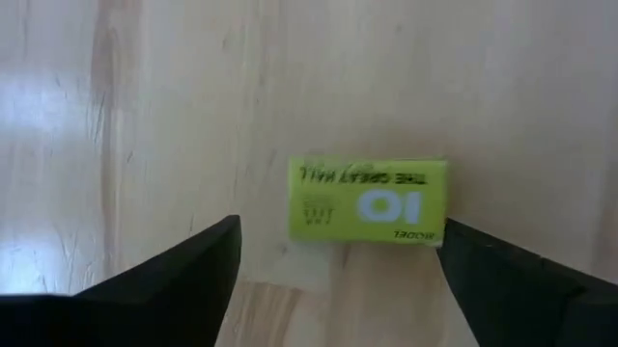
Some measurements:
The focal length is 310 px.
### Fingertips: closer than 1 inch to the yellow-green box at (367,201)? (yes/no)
yes

